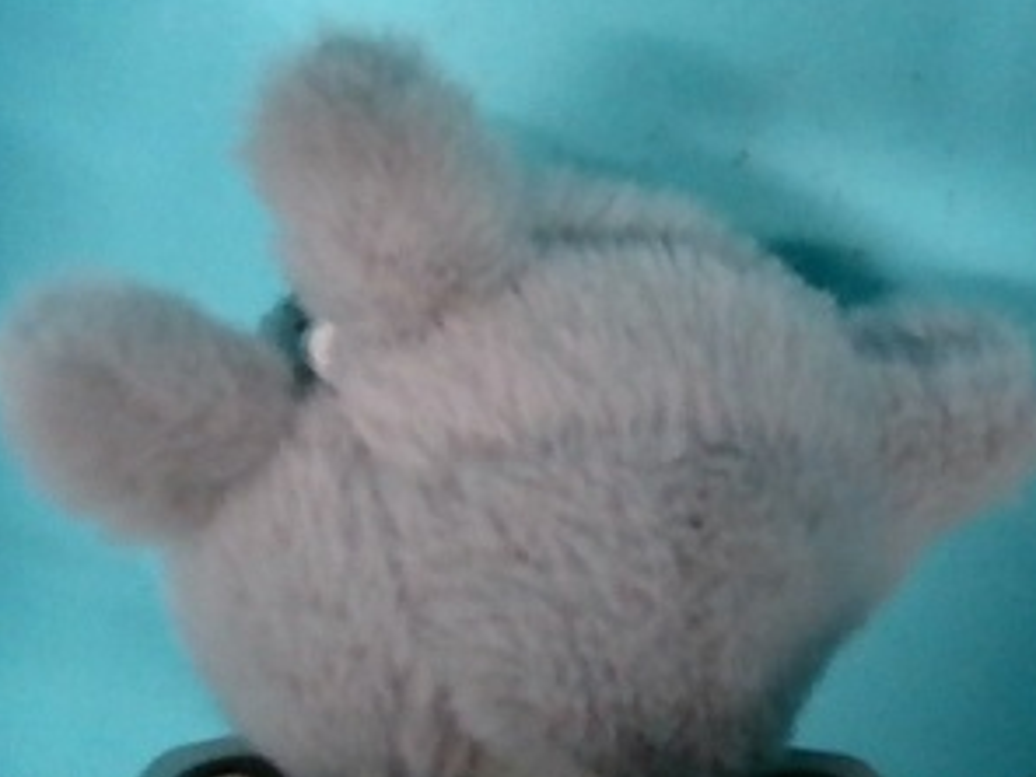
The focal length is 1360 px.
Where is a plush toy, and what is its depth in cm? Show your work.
Pixel: (526, 523)
Edges: (104, 284), (778, 749)
Apparent size = √((778 - 104)² + (749 - 284)²) = 819 px
True size ≈ 6.9 cm
Distance = focal length · true size / apparent size = 1360 · 6.9 / 819 = 11.5 cm
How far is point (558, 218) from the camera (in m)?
0.122
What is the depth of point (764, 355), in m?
0.114
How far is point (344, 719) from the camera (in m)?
0.107
